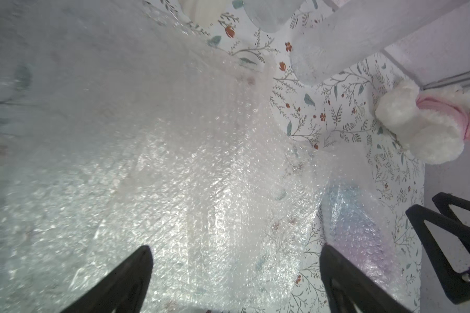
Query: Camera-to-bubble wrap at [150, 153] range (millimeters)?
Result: Approximately 206mm
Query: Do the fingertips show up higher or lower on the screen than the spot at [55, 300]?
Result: Higher
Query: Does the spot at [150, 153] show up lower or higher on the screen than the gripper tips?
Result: Higher
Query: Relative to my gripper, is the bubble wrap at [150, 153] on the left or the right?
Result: Left
